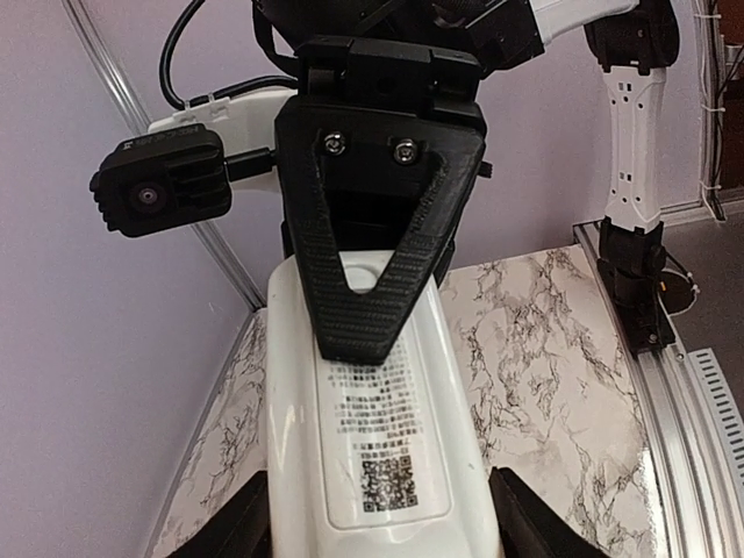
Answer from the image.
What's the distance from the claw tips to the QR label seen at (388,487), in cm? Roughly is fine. 3 cm
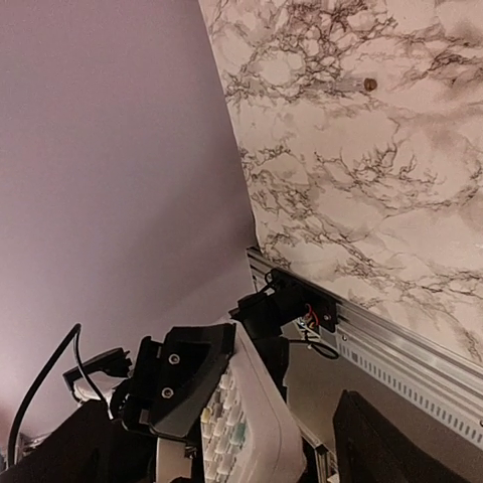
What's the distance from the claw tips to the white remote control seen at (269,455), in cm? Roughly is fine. 2 cm
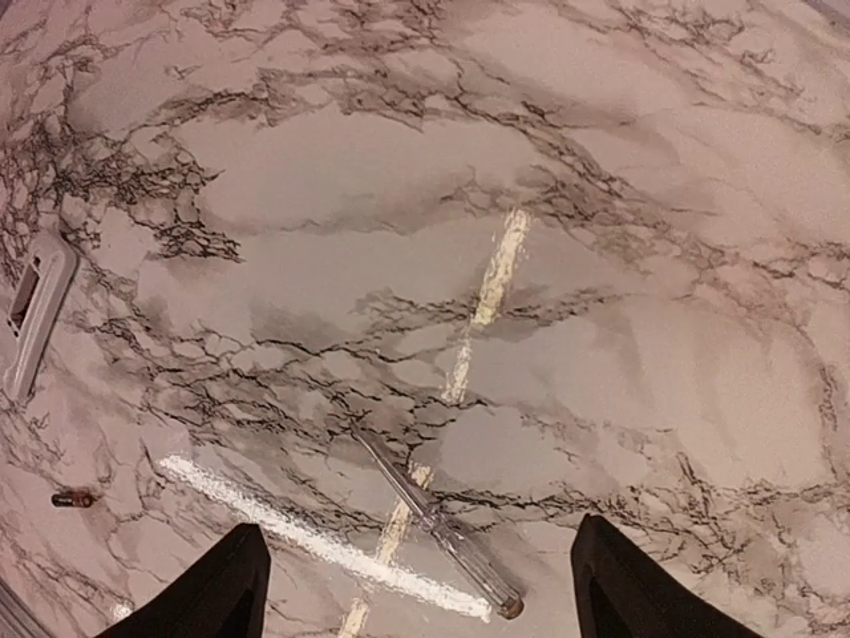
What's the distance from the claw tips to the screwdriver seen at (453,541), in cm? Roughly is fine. 14 cm
